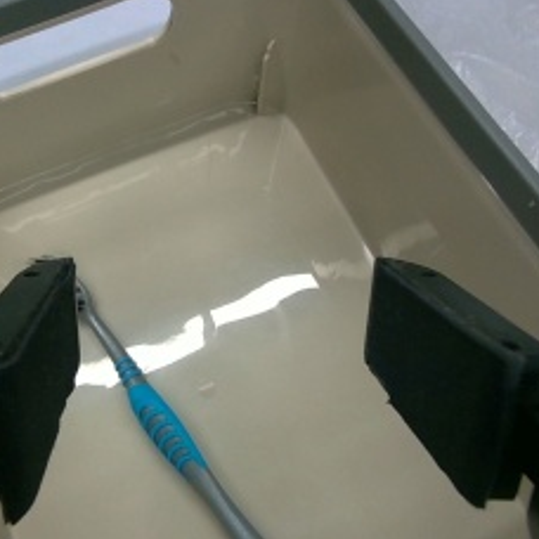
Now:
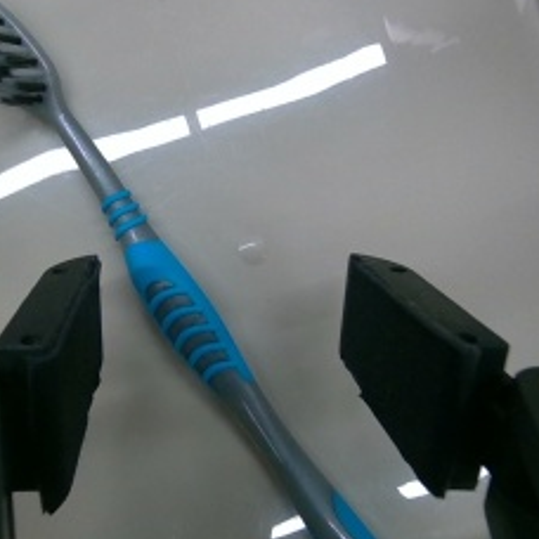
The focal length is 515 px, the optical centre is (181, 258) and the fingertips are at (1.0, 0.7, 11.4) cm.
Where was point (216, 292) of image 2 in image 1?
[186, 415]
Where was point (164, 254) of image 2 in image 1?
[150, 390]
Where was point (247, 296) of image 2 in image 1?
[205, 417]
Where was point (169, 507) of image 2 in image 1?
out of view
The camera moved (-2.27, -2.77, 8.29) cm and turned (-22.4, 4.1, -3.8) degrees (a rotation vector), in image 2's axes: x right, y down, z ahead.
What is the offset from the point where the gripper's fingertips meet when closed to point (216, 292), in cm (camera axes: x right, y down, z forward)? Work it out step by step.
Match in image 1: (186, 415)
Lens distortion: small
Without the rotation = (186, 415) rotated by (22.4, -4.1, 3.8) degrees = (146, 208)
Parallax in y = 208 - 292 = -84 px
Pixels from centre = 208 - 258 = -50 px
Depth = (focal length * move down - pixels from centre * move ahead) / parallax = (515 * (-2.77) - (-50) * 8.29) / (-84) = (-1426.55 - (-414.5)) / (-84) = -1012.05 / (-84) = 12.0 cm
Right of the camera = (x - centre x) * depth / focal length = (216 - 181) * 12.0 / 515 = 0.8 cm
Down from the camera = (y - centre y) * depth / focal length = (292 - 258) * 12.0 / 515 = 0.8 cm
Offset = (right, down, depth) - fingertips = (0.8, 0.8, 12.0) - (1.0, 0.7, 11.4) = (-0.2, 0.1, 0.6) cm
Is that point where the fingertips would close? maybe
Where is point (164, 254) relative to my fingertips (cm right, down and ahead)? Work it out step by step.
Match in image 1: (150, 390)
Lens distortion: small
Without the rotation = (150, 390) rotated by (22.4, -4.1, 3.8) degrees = (112, 182)
Parallax in y = 182 - 254 = -72 px
Pixels from centre = 182 - 258 = -76 px
Depth = (focal length * move down - pixels from centre * move ahead) / parallax = (515 * (-2.77) - (-76) * 8.29) / (-72) = (-1426.55 - (-630.04)) / (-72) = -796.51 / (-72) = 11.1 cm
Right of the camera = (x - centre x) * depth / focal length = (164 - 181) * 11.1 / 515 = -0.4 cm
Down from the camera = (y - centre y) * depth / focal length = (254 - 258) * 11.1 / 515 = -0.1 cm
Offset = (right, down, depth) - fingertips = (-0.4, -0.1, 11.1) - (1.0, 0.7, 11.4) = (-1.4, -0.8, -0.3) cm
Is that point where the fingertips would close? yes
